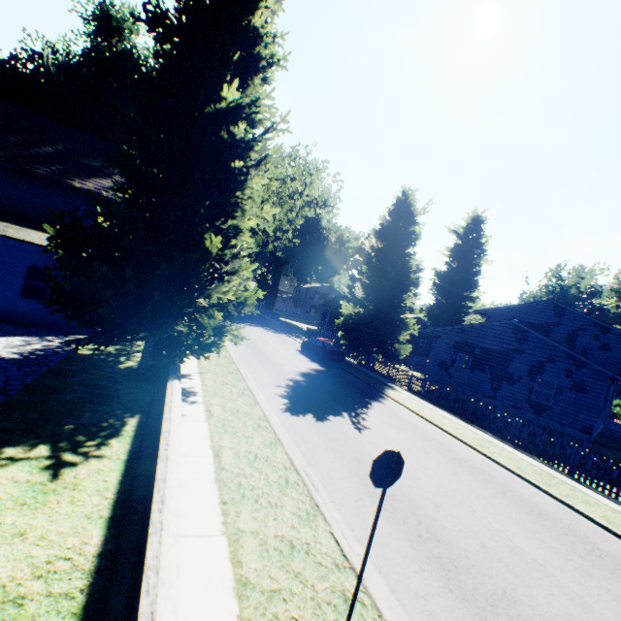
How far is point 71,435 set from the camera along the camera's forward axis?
257 inches

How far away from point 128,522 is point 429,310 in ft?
164

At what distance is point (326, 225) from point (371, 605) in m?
54.9

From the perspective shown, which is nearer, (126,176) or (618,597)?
(618,597)

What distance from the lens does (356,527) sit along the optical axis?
6.09 metres

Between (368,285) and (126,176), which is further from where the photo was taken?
(368,285)

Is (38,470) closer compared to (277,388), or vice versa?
(38,470)

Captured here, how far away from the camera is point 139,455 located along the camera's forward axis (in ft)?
21.1

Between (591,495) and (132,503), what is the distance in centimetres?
1454

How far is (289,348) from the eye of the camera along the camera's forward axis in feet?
86.4

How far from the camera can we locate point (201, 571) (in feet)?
13.7

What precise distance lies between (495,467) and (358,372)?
12.4 m

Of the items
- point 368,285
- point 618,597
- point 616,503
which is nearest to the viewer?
point 618,597

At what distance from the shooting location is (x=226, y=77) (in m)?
9.27

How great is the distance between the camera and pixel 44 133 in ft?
63.4

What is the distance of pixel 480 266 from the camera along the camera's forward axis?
49.8 m

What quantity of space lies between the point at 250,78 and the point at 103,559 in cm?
1342

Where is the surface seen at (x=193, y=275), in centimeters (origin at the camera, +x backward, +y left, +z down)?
(-991, 373, -113)

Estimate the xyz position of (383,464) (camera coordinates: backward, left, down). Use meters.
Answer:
(-3.96, -0.93, 1.96)

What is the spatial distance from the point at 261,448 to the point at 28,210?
18.9 m

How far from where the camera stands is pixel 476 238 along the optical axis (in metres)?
49.1

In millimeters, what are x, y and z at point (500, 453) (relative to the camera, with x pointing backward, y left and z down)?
(-12906, -7885, 5949)

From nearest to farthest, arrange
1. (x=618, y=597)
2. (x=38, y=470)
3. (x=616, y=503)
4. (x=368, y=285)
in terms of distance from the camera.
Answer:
(x=38, y=470) < (x=618, y=597) < (x=616, y=503) < (x=368, y=285)
